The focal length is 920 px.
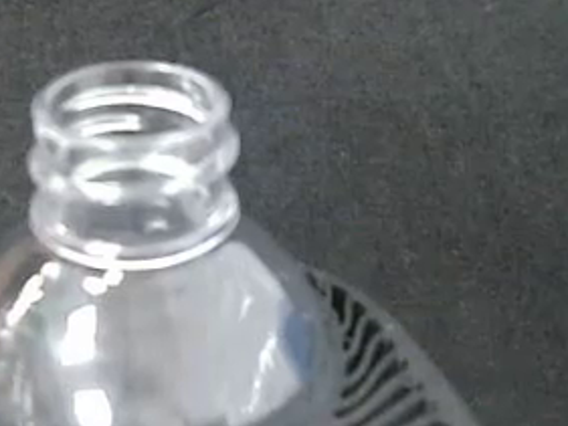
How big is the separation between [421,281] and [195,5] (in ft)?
0.279

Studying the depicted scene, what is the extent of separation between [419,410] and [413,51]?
136mm

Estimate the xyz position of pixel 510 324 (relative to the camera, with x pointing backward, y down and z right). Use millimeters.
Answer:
(-208, 24, 49)

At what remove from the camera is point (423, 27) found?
0.744 ft

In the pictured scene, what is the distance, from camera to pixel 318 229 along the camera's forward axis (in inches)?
8.20

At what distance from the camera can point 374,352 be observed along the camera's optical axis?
11.3 cm

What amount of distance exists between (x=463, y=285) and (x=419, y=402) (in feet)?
0.350

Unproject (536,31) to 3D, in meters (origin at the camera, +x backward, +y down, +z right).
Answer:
(-0.230, -0.045, 0.061)

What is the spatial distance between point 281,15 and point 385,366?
0.131 metres

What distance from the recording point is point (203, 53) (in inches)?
8.55

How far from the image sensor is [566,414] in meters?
0.203

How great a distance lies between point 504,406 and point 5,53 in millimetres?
137

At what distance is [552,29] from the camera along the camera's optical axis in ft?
0.757

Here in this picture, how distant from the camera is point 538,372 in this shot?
0.673ft

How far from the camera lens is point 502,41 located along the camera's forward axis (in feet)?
0.749

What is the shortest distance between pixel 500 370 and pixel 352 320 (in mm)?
95

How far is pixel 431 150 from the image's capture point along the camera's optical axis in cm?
21.7

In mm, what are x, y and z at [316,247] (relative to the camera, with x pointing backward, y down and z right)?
(-207, 8, 7)
